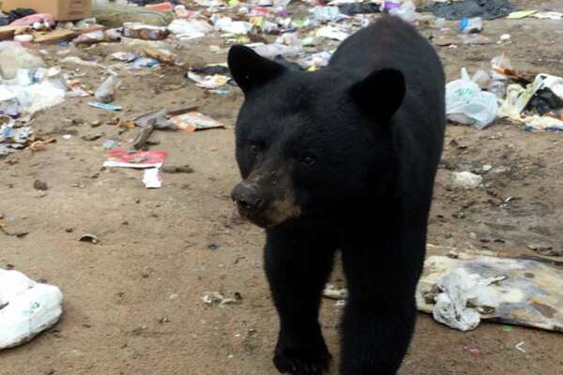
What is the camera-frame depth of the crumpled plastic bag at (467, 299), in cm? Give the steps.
Opposite edges: (437, 288), (498, 303)
True size across the view ≈ 28.2 cm
Apparent size = √((498 - 437)² + (303 - 288)²) = 63 px
Focal length ≈ 780 px
Distance from the camera = focal length × true size / apparent size = 780 × 28.2 / 63 = 349.1 cm
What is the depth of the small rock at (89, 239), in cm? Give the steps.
Opposite edges: (79, 237), (99, 240)
True size across the view ≈ 10.3 cm
Apparent size = √((99 - 79)² + (240 - 237)²) = 20 px
Distance from the camera = focal length × true size / apparent size = 780 × 10.3 / 20 = 401.7 cm
